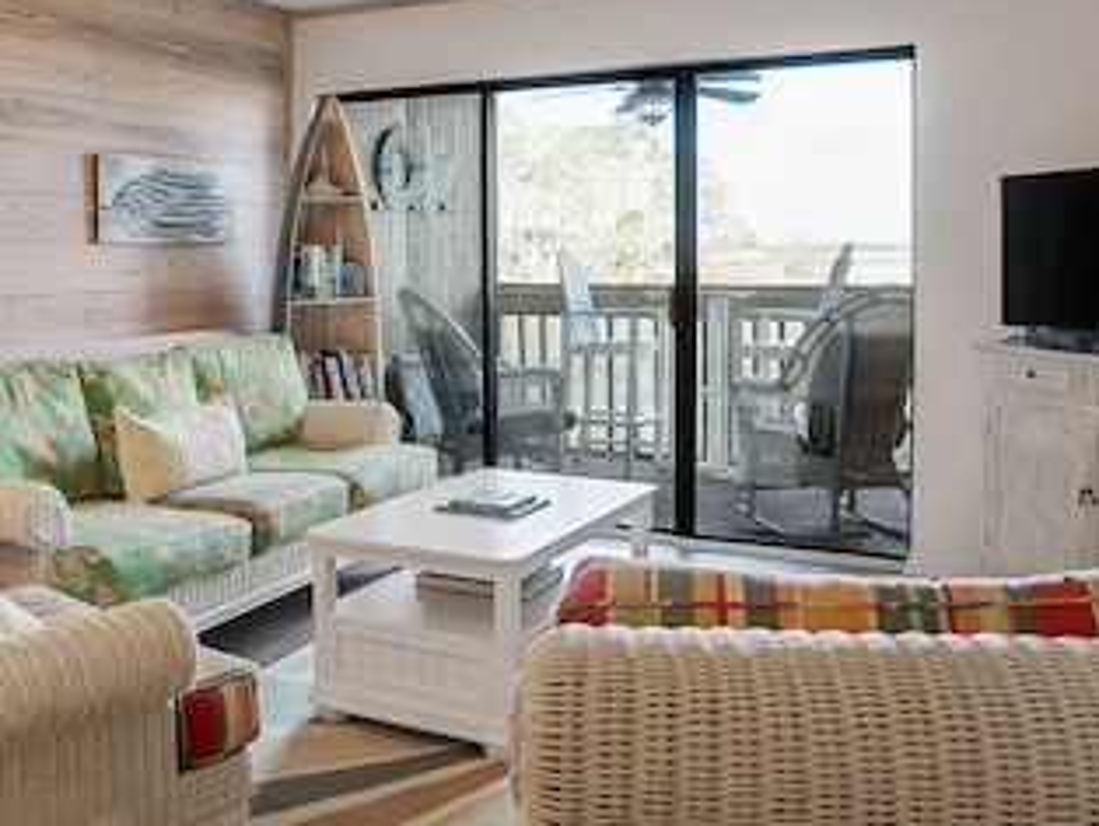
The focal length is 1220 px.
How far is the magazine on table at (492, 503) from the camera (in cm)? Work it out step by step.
Opposite edges: (438, 505), (548, 505)
Actual span ≈ 32.4 cm
Span in the image = 548 − 438 = 110 px
Distance = focal length × actual span ÷ span in the image = 1220 × 32.4 ÷ 110 = 359.3 cm
